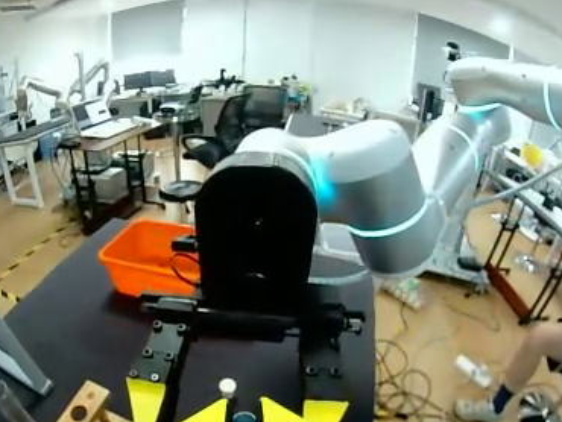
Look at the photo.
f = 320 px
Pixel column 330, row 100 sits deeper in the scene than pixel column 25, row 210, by 2.42 m.
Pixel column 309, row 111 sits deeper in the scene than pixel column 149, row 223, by 4.30 m.
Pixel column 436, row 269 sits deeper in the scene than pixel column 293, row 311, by 1.82 m.
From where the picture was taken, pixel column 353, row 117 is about 3.23 m away.
